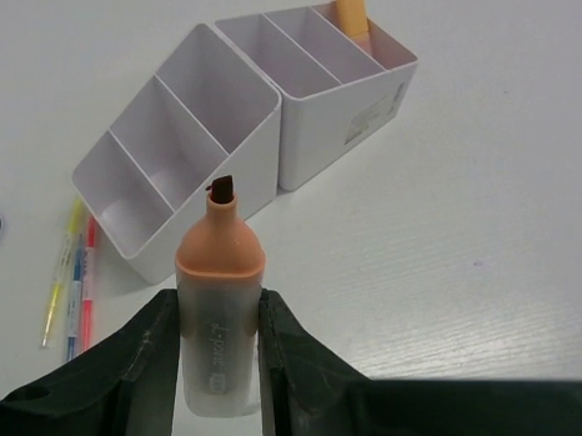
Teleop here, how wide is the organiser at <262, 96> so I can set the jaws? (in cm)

Looks like 15.2 cm.

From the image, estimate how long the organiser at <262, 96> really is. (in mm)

Around 255 mm, longest side.

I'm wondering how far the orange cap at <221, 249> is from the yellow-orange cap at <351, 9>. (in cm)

Looks like 36.6 cm.

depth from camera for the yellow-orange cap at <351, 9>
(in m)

Estimated at 0.411 m.

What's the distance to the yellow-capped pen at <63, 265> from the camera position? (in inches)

Roughly 16.7 in from the viewpoint.

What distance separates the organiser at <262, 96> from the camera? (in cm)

Maybe 33.0 cm.

